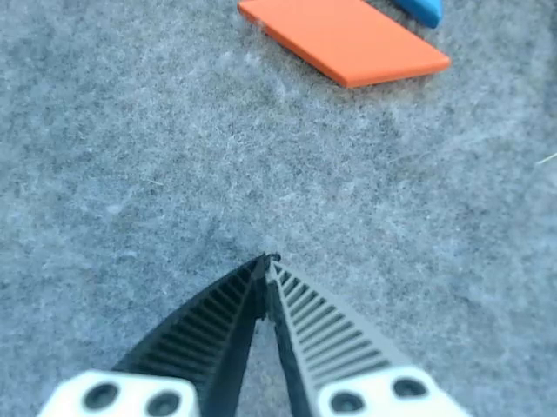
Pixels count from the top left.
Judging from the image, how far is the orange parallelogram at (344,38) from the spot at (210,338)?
10.4 centimeters

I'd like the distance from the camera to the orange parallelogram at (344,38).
13.3 centimeters

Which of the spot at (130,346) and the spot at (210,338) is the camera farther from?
the spot at (130,346)

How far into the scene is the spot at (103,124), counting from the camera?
14.8 centimeters

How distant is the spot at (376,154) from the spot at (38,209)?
12.6 centimeters

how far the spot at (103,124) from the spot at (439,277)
13.3 centimeters

